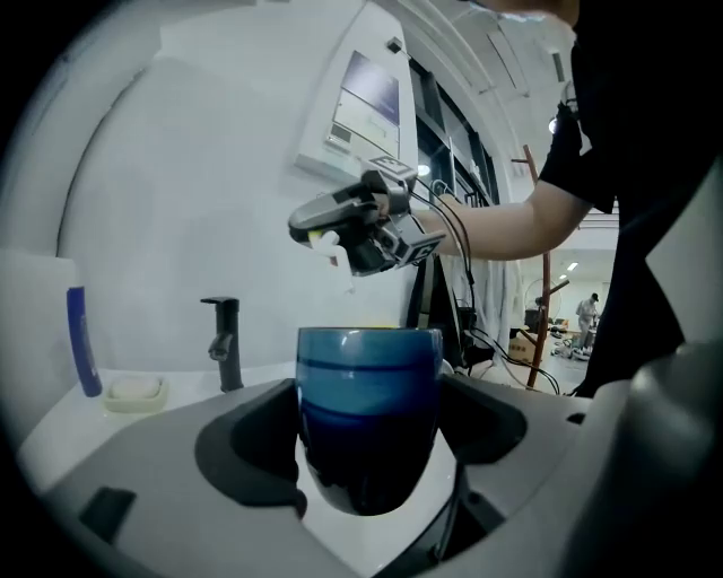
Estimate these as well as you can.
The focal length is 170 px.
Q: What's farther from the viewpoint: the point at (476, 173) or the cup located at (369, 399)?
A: Comparing the cup located at (369, 399) and the point at (476, 173), the more distant object is the point at (476, 173).
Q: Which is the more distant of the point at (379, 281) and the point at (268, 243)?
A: When the point at (379, 281) and the point at (268, 243) are compared by camera distance, the farther is the point at (379, 281).
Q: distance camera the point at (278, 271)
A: As far as I can tell, the point at (278, 271) is 15.6 in from the camera.
